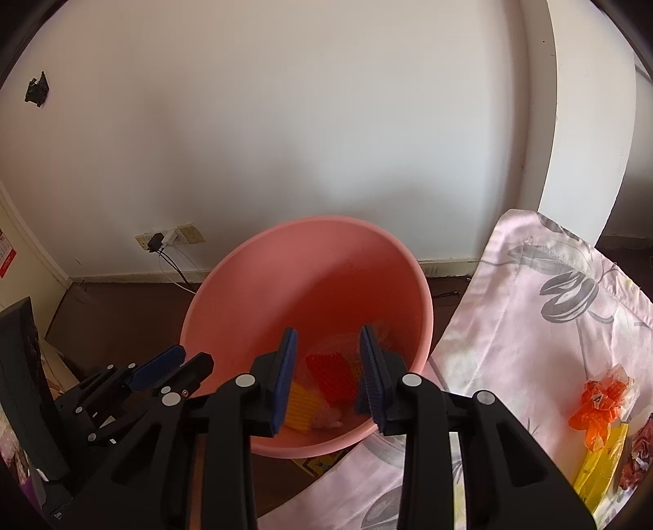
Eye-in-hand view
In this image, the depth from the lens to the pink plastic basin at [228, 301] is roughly 0.260 metres.
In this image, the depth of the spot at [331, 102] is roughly 0.427 metres.
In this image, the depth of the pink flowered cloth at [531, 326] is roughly 0.156 metres.
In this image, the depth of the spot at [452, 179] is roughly 0.508 metres.
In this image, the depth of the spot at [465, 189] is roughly 0.519 metres.
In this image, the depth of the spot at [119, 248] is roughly 1.022 metres.
